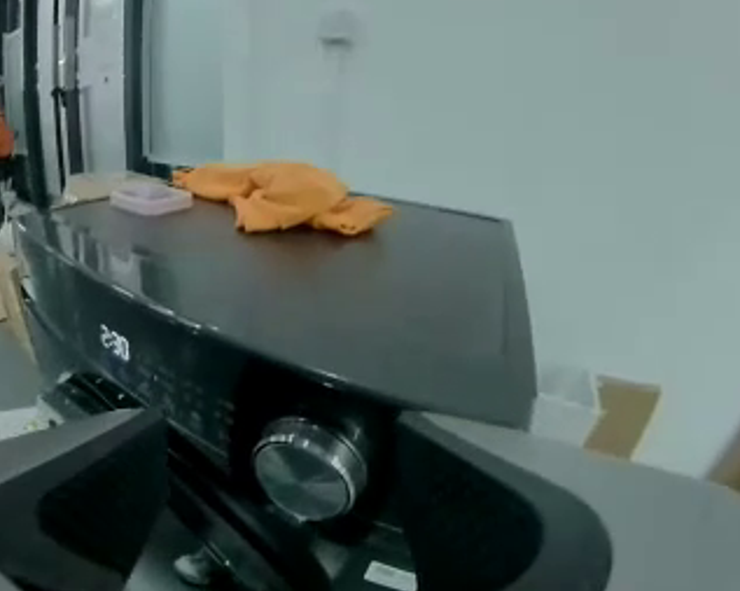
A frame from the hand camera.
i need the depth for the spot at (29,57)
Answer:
roughly 1625 mm
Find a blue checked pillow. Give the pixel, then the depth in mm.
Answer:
can't see any blue checked pillow
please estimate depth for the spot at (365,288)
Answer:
roughly 290 mm
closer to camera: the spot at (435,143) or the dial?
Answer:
the dial
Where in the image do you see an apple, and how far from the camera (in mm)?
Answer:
can't see any apple
